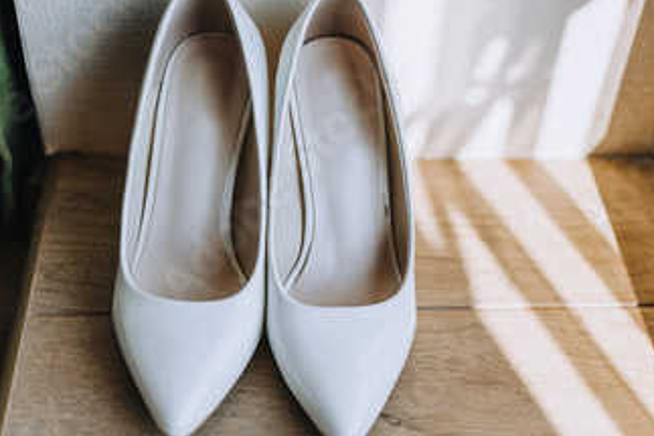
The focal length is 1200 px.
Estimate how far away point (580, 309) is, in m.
0.64
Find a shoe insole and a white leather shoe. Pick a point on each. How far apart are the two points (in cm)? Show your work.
Shoe insole: pixel (195, 173), depth ≈ 64.5 cm
White leather shoe: pixel (341, 220), depth ≈ 63.7 cm
Difference across the image ≈ 8.2 cm
Depth difference = 64.5 - 63.7 = 0.8 cm
Straight-line distance = √(difference across the image² + depth difference²) = √(8.2² + 0.8²) = 8.2 cm
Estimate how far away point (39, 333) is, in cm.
61.0
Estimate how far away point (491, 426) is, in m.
0.58
